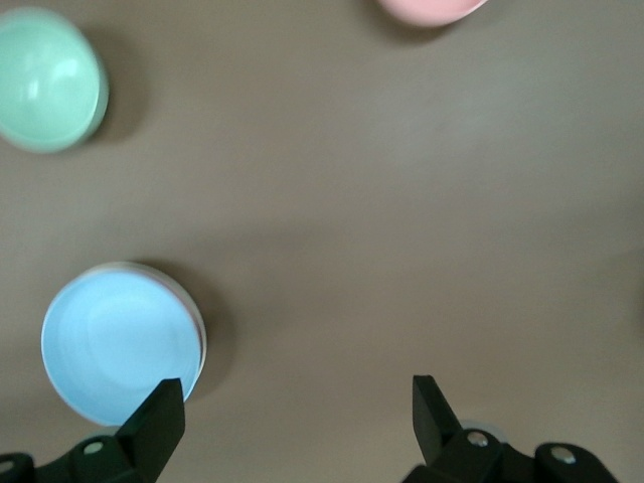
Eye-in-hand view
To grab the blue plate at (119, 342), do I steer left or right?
I'm going with left.
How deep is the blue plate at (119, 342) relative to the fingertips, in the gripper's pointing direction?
31.2 centimetres in the pointing direction.
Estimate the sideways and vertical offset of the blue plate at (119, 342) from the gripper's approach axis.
The gripper should go 24.3 centimetres to the left and 10.1 centimetres down.
